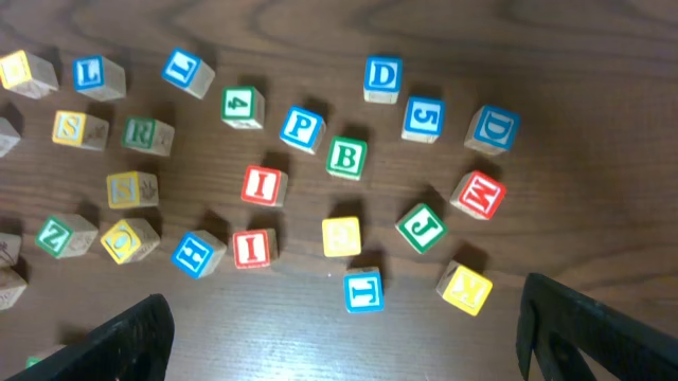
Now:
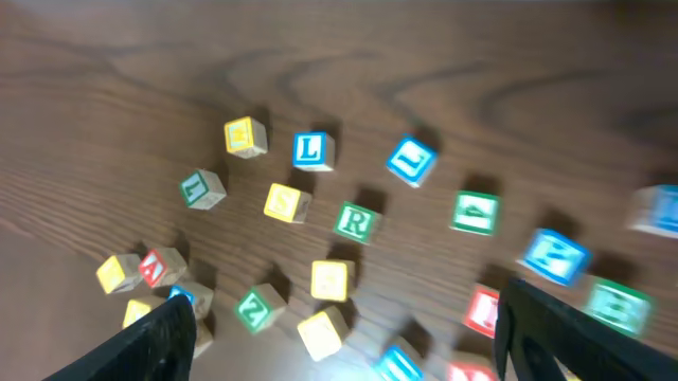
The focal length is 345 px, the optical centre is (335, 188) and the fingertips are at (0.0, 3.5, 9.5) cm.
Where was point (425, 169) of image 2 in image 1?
[194, 75]
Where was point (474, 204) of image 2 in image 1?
[235, 97]
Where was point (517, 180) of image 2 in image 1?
[281, 78]
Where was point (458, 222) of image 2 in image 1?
[227, 115]
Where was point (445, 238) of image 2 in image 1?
[230, 137]
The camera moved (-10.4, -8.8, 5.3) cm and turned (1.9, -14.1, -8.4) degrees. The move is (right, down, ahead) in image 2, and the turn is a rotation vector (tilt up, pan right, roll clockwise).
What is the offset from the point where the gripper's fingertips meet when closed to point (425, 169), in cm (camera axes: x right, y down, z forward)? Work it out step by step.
Match in image 1: (194, 75)
Lens distortion: small
Without the rotation = (194, 75) rotated by (-1.9, 14.1, 8.4) degrees = (302, 82)
Shift in x = 302 - 425 = -123 px
Pixels from centre = 302 - 335 = -33 px
Depth = (focal length * move right - pixels from centre * move ahead) / shift = (345 * (-10.4) - (-33) * 5.3) / (-123) = (-3588 - (-174.9)) / (-123) = -3413.1 / (-123) = 27.7 cm
Right of the camera = (x - centre x) * depth / focal length = (425 - 335) * 27.7 / 345 = 7.2 cm
Down from the camera = (y - centre y) * depth / focal length = (169 - 188) * 27.7 / 345 = -1.5 cm
Offset = (right, down, depth) - fingertips = (7.2, -1.5, 27.7) - (0.0, 3.5, 9.5) = (7.2, -5.0, 18.2) cm
Between the fingers? no
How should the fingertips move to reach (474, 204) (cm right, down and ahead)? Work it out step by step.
Match in image 1: (235, 97)
Lens distortion: small
Without the rotation = (235, 97) rotated by (-1.9, 14.1, 8.4) degrees = (335, 105)
Shift in x = 335 - 474 = -139 px
Pixels from centre = 335 - 335 = 0 px
Depth = (focal length * move right - pixels from centre * move ahead) / shift = (345 * (-10.4) - 0 * 5.3) / (-139) = (-3588 - 0) / (-139) = -3588 / (-139) = 25.8 cm
Right of the camera = (x - centre x) * depth / focal length = (474 - 335) * 25.8 / 345 = 10.4 cm
Down from the camera = (y - centre y) * depth / focal length = (204 - 188) * 25.8 / 345 = 1.2 cm
Offset = (right, down, depth) - fingertips = (10.4, 1.2, 25.8) - (0.0, 3.5, 9.5) = (10.4, -2.3, 16.3) cm
Between the fingers? no
